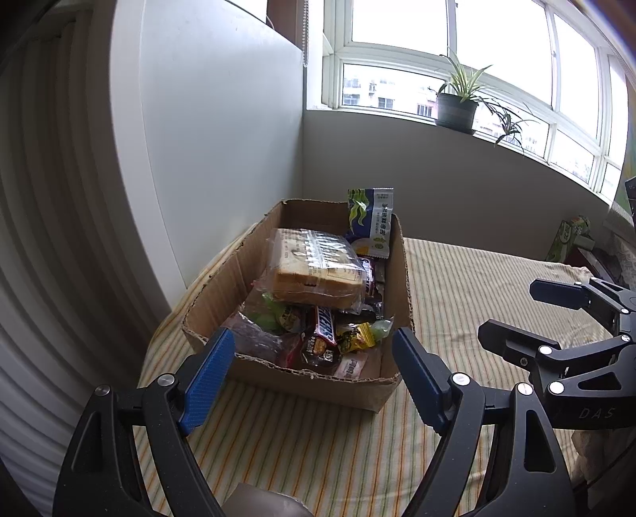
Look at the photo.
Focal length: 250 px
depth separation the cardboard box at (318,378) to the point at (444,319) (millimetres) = 117
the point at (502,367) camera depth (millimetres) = 186
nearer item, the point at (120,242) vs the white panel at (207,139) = point at (120,242)
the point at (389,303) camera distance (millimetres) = 242
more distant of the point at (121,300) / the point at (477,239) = point at (477,239)
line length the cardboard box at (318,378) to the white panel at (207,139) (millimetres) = 282
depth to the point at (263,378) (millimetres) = 160
